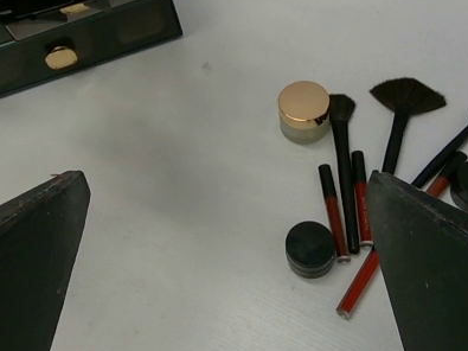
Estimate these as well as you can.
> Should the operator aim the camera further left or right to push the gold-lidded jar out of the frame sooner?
left
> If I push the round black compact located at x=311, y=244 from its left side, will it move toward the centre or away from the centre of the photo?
away from the centre
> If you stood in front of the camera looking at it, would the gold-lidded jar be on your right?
no
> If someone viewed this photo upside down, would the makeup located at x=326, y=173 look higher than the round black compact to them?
no
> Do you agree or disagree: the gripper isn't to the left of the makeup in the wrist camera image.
disagree
